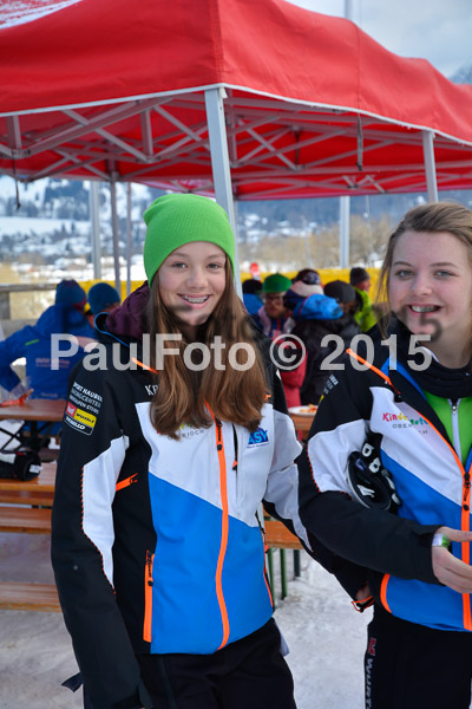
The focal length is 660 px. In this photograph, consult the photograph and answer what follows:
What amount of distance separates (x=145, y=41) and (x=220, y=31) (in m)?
0.37

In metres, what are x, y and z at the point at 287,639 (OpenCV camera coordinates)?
(0.25, 1.40, 3.21)

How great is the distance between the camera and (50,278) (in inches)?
920

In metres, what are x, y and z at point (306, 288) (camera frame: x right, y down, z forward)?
(0.65, -0.60, 6.02)

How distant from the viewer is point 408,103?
443 cm

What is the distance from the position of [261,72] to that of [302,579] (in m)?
2.81

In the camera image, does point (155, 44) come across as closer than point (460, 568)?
No

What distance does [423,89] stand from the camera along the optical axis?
4586 millimetres

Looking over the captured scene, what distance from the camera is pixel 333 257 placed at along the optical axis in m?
46.0

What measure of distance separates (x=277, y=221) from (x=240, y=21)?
48458 millimetres

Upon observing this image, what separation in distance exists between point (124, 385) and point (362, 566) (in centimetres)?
70

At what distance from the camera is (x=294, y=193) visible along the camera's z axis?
10570 mm

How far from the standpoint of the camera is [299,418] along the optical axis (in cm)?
448

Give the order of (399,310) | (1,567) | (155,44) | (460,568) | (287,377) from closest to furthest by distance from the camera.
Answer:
(460,568), (399,310), (155,44), (1,567), (287,377)

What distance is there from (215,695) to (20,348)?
417 centimetres

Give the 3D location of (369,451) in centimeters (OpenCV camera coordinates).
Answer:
(30, 22, 148)

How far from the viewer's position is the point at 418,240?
1.46 metres

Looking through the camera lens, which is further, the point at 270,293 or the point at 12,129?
the point at 270,293

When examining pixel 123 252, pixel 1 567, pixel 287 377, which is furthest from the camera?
pixel 123 252

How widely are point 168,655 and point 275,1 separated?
2976mm

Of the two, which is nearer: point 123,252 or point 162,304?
point 162,304

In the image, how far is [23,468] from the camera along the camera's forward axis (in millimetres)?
3459

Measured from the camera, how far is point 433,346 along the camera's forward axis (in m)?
1.52
